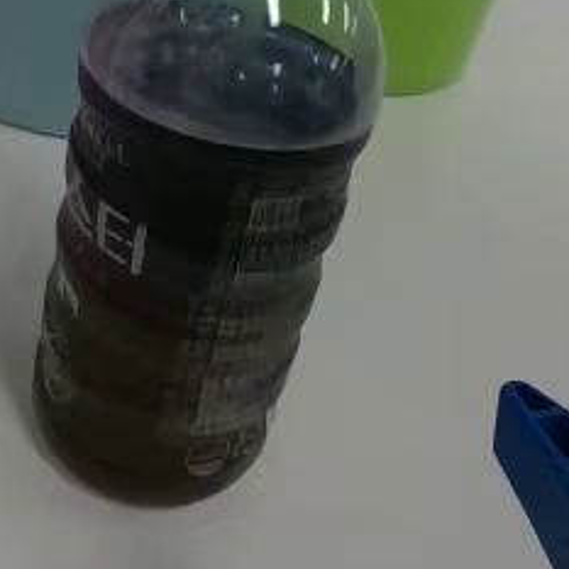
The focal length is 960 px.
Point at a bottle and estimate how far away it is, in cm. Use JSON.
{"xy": [223, 108], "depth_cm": 19.2}
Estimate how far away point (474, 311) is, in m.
0.35
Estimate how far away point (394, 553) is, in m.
0.26
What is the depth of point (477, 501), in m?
0.28
